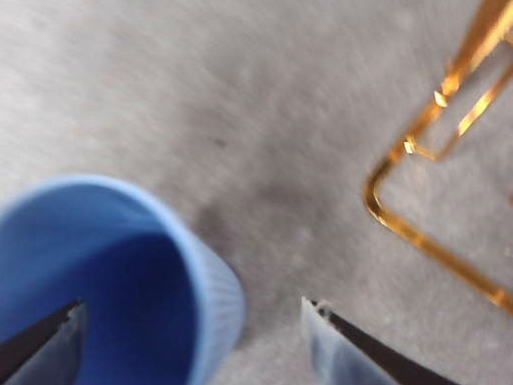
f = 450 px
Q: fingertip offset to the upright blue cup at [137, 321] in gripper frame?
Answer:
The fingertips need to go 0.031 metres to the left, 0.050 metres down and 0.071 metres forward.
